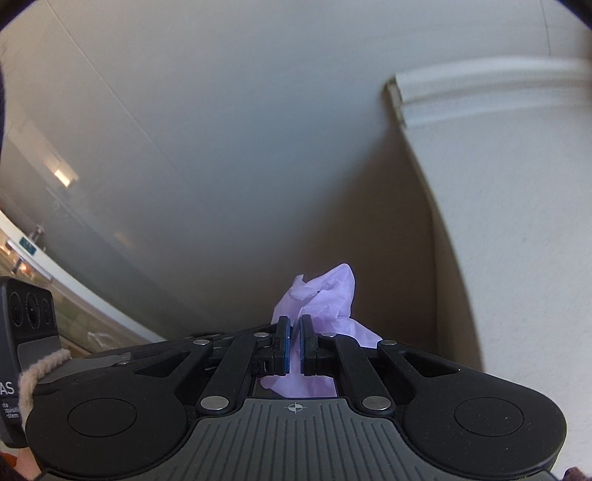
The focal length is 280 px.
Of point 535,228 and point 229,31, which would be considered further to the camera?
point 229,31

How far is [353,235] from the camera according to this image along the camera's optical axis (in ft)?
1.599

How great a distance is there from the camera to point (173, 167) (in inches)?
16.48

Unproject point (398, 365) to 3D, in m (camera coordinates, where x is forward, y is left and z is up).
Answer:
(0.072, -0.029, -0.031)

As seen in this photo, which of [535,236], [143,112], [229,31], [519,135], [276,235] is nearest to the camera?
[535,236]

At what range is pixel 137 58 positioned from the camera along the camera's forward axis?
259mm

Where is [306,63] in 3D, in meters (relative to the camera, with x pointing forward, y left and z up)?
(0.271, -0.011, 0.231)

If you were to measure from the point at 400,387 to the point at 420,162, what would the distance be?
0.646 feet

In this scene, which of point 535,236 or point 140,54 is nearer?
point 535,236

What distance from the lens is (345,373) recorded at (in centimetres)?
7.0

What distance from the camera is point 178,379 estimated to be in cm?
6.4

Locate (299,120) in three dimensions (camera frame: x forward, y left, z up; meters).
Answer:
(0.335, -0.003, 0.181)

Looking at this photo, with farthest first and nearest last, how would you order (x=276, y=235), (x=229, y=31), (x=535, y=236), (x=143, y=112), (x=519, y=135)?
1. (x=276, y=235)
2. (x=143, y=112)
3. (x=229, y=31)
4. (x=519, y=135)
5. (x=535, y=236)

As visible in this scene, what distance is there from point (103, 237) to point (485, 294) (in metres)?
0.768

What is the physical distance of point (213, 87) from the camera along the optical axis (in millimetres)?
306

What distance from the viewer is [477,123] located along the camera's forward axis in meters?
0.213

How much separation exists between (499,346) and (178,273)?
691 millimetres

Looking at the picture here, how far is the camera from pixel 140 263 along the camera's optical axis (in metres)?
0.658

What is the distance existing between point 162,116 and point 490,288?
0.440 m

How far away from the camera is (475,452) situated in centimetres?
3.5

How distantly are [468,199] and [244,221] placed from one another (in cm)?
40.3

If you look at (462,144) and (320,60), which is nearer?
(462,144)

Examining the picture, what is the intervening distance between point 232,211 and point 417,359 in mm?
451
